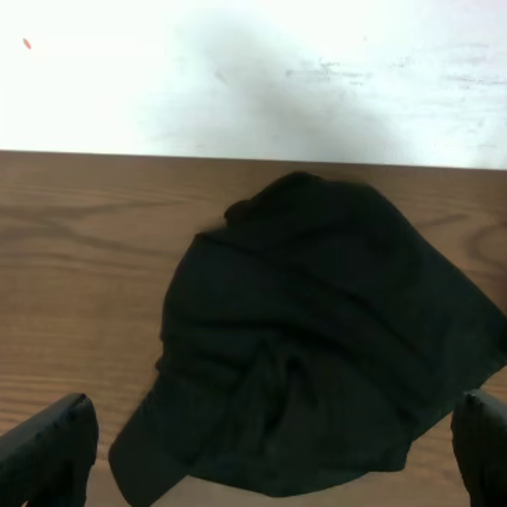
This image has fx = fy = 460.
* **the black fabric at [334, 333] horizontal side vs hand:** right
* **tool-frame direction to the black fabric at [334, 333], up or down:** down
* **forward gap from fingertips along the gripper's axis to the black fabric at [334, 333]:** 0.297 m
